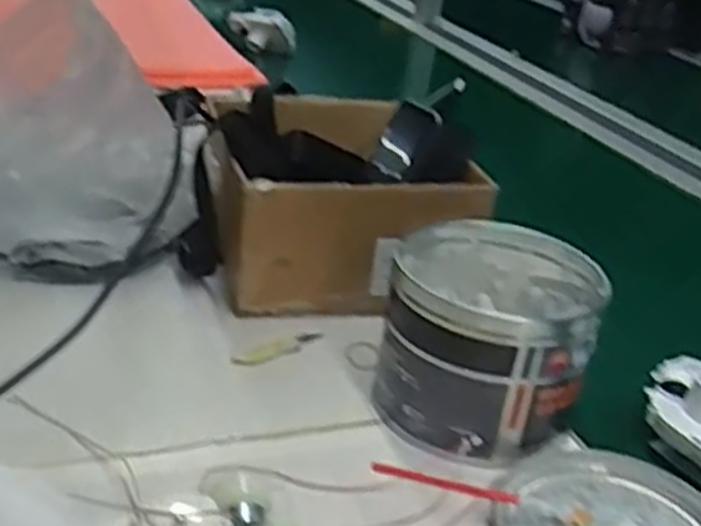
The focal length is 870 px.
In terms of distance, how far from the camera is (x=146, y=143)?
0.639 meters

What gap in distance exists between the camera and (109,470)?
47.4 cm

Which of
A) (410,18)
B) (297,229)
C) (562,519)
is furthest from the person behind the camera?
(410,18)

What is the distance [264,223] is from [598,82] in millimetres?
1251

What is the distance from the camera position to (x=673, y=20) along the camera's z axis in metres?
1.624

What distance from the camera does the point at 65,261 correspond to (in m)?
0.641

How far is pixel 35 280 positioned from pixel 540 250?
0.366 m

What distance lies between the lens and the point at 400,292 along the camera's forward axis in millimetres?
526

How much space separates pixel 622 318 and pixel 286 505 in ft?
2.438

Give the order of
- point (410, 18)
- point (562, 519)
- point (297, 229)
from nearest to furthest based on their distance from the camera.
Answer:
point (562, 519) → point (297, 229) → point (410, 18)

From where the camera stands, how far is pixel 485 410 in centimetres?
49.6

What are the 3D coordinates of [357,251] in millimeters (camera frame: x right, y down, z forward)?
(5, -8, 626)

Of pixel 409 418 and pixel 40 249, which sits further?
pixel 40 249

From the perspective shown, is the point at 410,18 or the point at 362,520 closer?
the point at 362,520

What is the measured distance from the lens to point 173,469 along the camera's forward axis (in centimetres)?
47.4

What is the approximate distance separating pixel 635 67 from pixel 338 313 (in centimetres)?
124.3

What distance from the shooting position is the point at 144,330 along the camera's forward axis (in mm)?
620

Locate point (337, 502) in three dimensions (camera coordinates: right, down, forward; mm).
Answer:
(-7, 128, 461)

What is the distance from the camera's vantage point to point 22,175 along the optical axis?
1.864 feet

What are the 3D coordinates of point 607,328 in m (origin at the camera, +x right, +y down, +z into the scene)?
(0.322, 0.083, 1.104)

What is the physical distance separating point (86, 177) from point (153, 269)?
0.122 metres

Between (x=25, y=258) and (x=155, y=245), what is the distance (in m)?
0.095

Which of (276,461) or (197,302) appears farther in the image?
(197,302)
